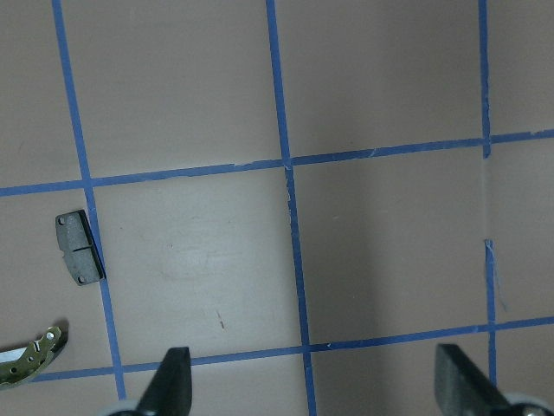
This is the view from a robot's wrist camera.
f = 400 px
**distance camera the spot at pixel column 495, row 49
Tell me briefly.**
Around 47.0 cm.

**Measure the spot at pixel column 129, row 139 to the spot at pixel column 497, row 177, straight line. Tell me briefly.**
It's about 44.5 cm.

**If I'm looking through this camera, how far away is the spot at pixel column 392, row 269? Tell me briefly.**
Around 50.3 cm.

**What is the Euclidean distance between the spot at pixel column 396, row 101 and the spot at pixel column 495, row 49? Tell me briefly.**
Best guess: 13.0 cm.

